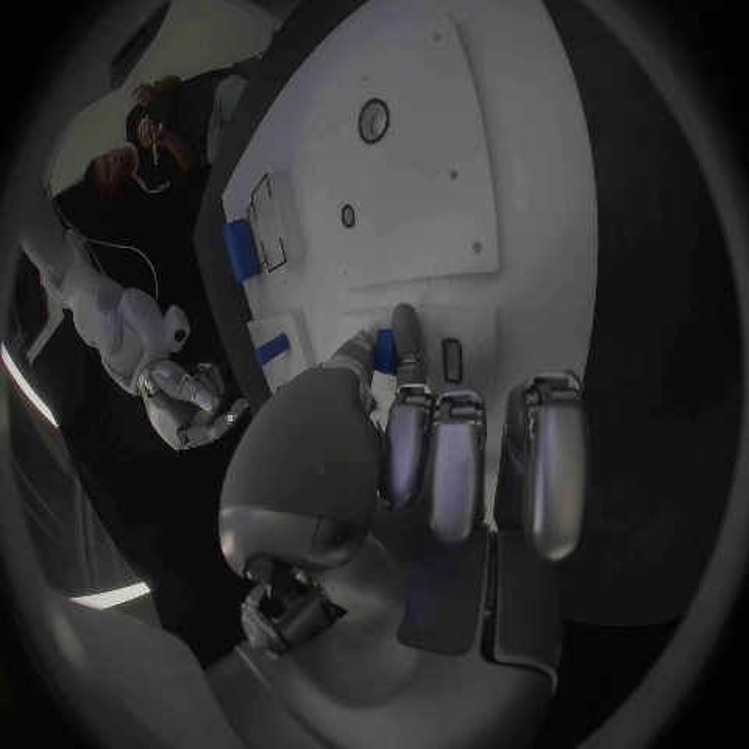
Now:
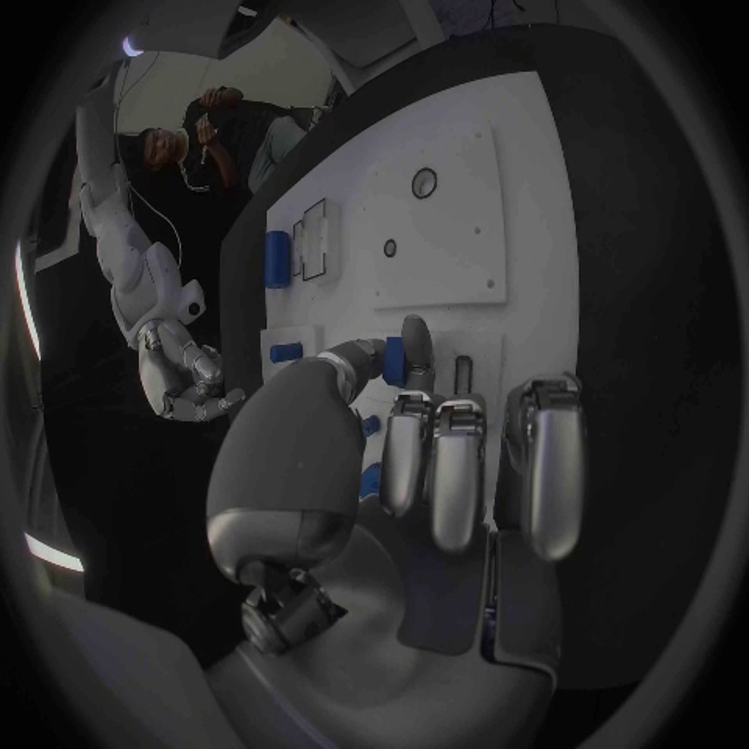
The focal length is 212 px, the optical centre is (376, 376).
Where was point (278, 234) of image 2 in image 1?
[235, 225]
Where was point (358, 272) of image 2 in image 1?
[321, 247]
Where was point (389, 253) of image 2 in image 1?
[348, 223]
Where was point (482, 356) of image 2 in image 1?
[473, 337]
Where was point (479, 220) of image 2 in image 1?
[454, 159]
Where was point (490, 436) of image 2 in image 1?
[490, 420]
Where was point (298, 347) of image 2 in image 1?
[283, 338]
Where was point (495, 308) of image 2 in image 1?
[487, 273]
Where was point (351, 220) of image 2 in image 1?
[302, 188]
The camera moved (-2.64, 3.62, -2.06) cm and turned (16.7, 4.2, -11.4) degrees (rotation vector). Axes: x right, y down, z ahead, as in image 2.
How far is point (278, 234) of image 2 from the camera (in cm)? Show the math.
Same point in image 1: (235, 225)
Lens distortion: too large to triangulate
Depth by eye ≈ 23.3 cm
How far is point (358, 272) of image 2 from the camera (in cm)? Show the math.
Same point in image 1: (321, 247)
Lens distortion: too large to triangulate
Depth by eye ≈ 19.5 cm
